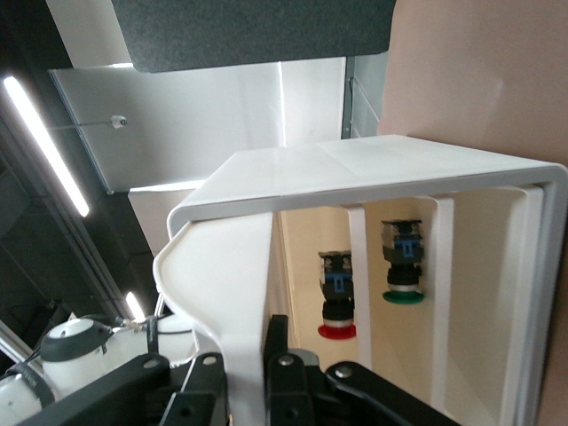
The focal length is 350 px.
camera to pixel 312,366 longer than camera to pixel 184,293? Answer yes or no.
No.
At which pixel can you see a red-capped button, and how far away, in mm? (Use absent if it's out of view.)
337,331, 318 millimeters
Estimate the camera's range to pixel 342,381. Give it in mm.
107 millimeters.
